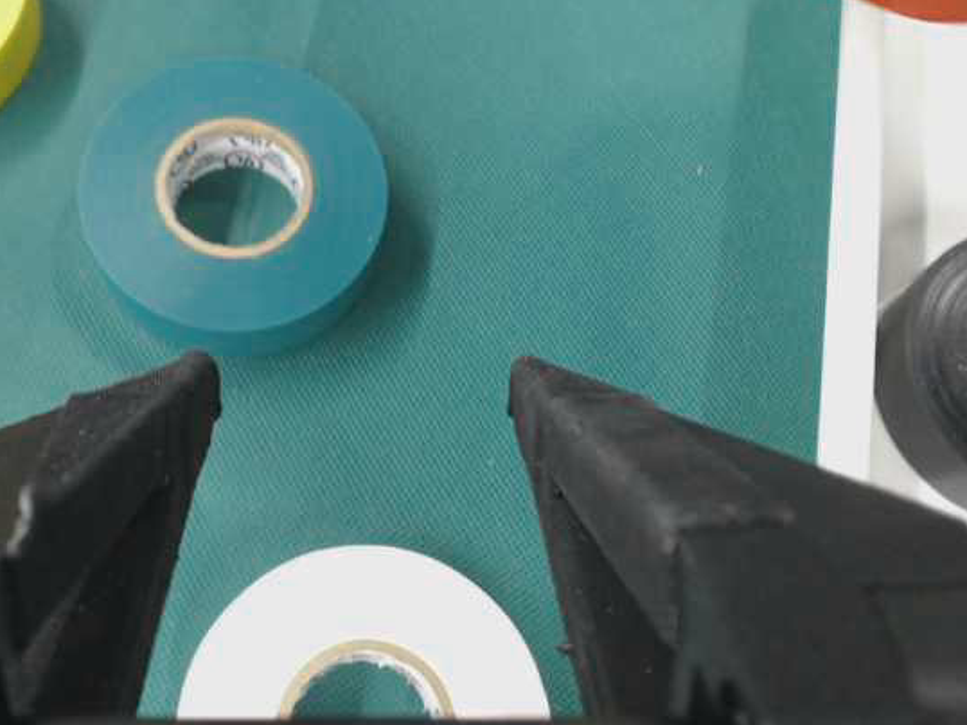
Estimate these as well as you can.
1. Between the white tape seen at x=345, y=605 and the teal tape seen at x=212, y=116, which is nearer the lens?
The white tape
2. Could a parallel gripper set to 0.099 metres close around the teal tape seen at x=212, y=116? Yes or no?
Yes
